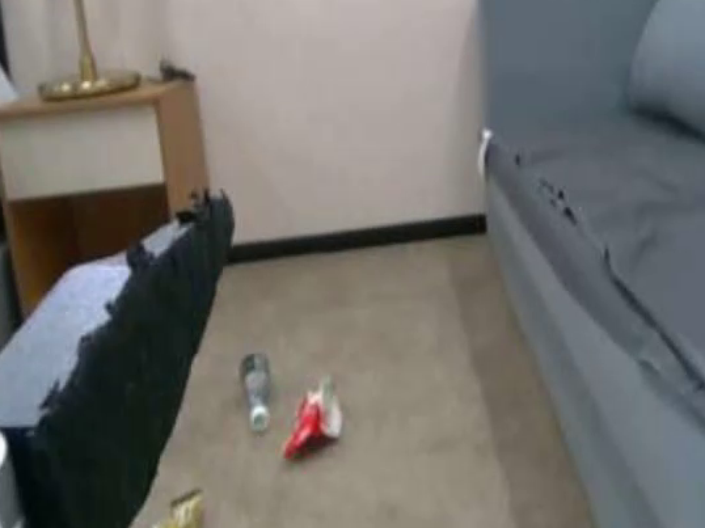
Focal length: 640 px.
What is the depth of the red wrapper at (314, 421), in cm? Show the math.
Real size ≈ 8.3 cm
Endpoints: (296, 414), (340, 431)
Apparent size = √((340 − 296)² + (431 − 414)²) = 47 px
Distance from the camera = focal length × real size / apparent size = 640 × 8.3 / 47 = 113.0 cm
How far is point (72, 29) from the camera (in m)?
1.786
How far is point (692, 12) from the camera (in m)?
1.431
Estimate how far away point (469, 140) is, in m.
1.961
